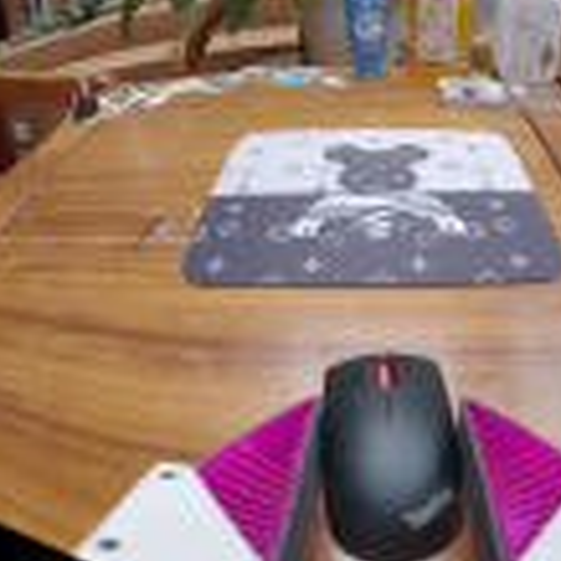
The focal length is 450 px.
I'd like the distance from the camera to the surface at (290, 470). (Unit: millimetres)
118 mm from the camera.

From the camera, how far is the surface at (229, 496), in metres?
Looks like 0.104 m.

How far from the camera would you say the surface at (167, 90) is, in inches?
About 22.9 in.

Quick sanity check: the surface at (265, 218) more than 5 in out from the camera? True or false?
True

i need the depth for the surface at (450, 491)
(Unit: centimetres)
Estimated at 13.4 cm.

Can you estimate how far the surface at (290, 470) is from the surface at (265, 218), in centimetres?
My estimate is 22.9 cm.

